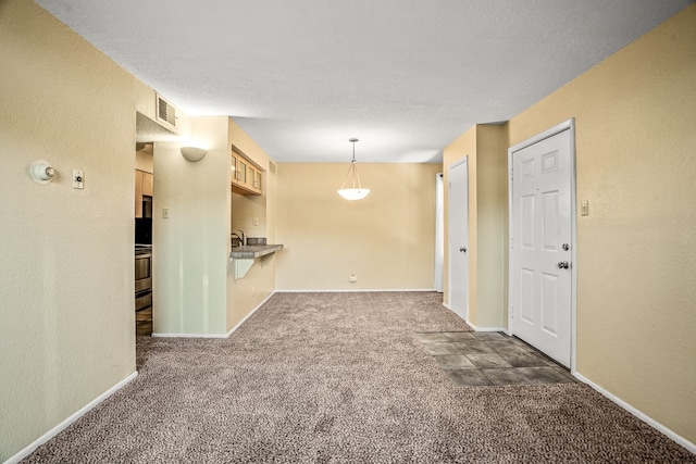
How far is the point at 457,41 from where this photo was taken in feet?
6.42

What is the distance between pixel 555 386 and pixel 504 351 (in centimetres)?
68

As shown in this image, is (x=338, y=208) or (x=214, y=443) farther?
(x=338, y=208)

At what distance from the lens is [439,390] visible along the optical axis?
87.2 inches

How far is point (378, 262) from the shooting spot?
18.8 ft

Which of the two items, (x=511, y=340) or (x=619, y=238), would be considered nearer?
(x=619, y=238)

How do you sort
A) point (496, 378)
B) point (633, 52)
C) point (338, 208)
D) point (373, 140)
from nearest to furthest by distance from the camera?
point (633, 52)
point (496, 378)
point (373, 140)
point (338, 208)

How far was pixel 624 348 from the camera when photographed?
79.7 inches

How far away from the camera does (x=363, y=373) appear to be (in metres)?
2.48

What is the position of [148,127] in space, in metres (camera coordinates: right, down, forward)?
(-1.78, -0.93, 2.82)

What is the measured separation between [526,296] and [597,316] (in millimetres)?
881

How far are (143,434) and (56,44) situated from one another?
222 centimetres

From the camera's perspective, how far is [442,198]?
5.68 metres

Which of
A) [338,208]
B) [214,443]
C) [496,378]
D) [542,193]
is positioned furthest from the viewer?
[338,208]

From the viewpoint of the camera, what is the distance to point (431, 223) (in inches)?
226

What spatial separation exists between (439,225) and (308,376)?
157 inches

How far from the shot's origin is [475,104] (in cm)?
297

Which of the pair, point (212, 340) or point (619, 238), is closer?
point (619, 238)

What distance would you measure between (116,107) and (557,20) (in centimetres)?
286

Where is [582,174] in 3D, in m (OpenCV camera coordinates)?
(1.79, -0.44, 2.41)

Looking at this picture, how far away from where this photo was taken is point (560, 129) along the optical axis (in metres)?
2.61

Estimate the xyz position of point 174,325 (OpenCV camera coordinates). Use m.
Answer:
(-1.82, 0.98, 3.31)

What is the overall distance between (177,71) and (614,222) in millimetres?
3246
